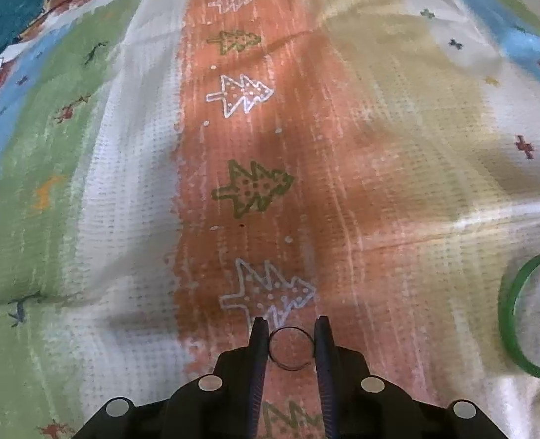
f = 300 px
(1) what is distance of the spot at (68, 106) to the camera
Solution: 20.2 centimetres.
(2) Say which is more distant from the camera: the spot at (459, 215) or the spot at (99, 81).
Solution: The spot at (99, 81).
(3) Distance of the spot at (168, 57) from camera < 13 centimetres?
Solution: No.
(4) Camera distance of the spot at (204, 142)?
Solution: 17.1 centimetres.
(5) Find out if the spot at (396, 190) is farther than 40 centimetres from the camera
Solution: No.
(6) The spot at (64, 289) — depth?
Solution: 13.6 centimetres.
